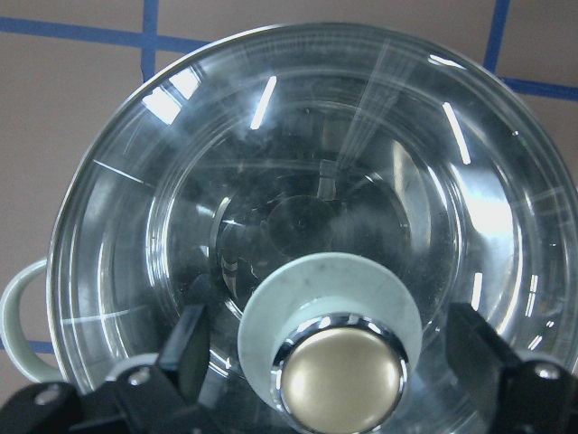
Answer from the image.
Question: depth from camera for the surface at column 369, row 56
Answer: 187 mm

Question: For the surface at column 509, row 361 and the surface at column 257, row 55, which is farther from the camera?
Answer: The surface at column 257, row 55

Question: Need to know how much deeper the surface at column 480, row 45 is than the surface at column 244, row 85.
Answer: 108 mm

Question: Estimate the distance that separates the surface at column 123, row 139 and the surface at column 257, row 55.
Answer: 70 mm

Question: From this vantage point, how far off is the surface at column 123, row 139?
Answer: 185 mm

Question: Please report the distance between the lens and the surface at column 69, row 317.
Answer: 186 mm

